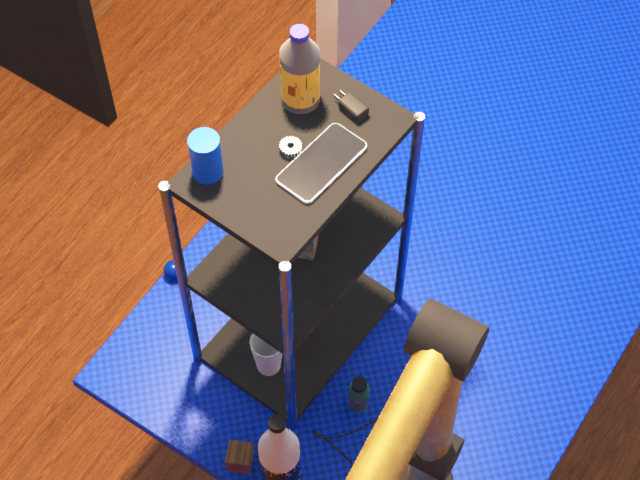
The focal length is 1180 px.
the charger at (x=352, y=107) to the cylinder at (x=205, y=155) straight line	0.28 meters
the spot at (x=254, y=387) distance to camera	2.40 meters
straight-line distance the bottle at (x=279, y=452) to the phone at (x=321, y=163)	0.54 meters
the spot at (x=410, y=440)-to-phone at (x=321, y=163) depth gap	0.29 meters
